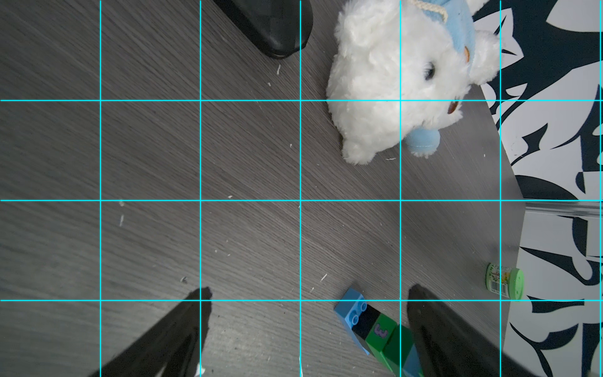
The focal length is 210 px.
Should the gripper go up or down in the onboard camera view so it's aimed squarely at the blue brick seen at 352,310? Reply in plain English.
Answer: To point right at the blue brick seen at 352,310, the image-frame shift for the gripper is down.
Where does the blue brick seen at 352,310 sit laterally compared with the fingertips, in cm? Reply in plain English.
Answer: The horizontal offset in the image from the tool tip to the blue brick seen at 352,310 is 5.0 centimeters to the right.
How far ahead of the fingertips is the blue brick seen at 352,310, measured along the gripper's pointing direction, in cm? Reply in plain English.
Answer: The along-axis distance from the fingertips to the blue brick seen at 352,310 works out to 8.3 centimeters.
